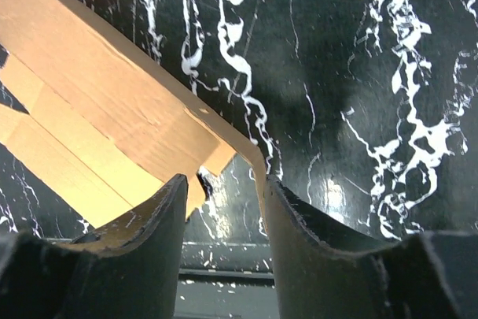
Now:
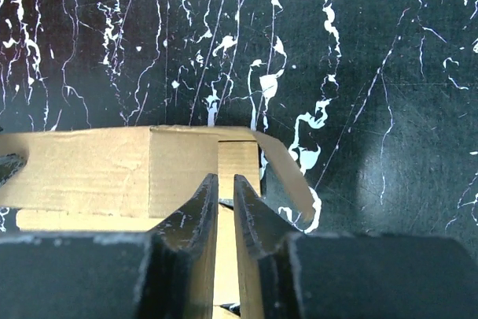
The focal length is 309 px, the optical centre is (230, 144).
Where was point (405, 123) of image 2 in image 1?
out of view
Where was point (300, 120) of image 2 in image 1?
[223, 0]
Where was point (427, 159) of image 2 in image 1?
[326, 10]
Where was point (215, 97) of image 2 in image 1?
out of view
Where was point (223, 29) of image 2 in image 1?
out of view
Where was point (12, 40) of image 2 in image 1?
out of view
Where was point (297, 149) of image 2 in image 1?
[224, 26]
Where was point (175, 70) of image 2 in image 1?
out of view
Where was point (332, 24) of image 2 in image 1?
out of view
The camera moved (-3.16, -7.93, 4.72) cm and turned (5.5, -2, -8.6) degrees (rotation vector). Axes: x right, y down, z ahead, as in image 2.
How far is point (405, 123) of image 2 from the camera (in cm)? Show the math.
Same point in image 1: out of view, so can't triangulate
Estimated depth ~ 20.5 cm
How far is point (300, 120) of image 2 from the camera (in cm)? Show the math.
Same point in image 1: (223, 0)
Lens distortion: small
With the camera's turn undone = (223, 0) rotated by (-5.5, 2, 8.6) degrees = (252, 36)
Parallax in y = 36 - 120 = -84 px
Pixels from centre = 36 - 144 = -108 px
Depth = (focal length * move down - pixels from centre * move ahead) / parallax = (309 * (-7.93) - (-108) * 4.72) / (-84) = (-2450.37 - (-509.76)) / (-84) = -1940.61 / (-84) = 23.1 cm
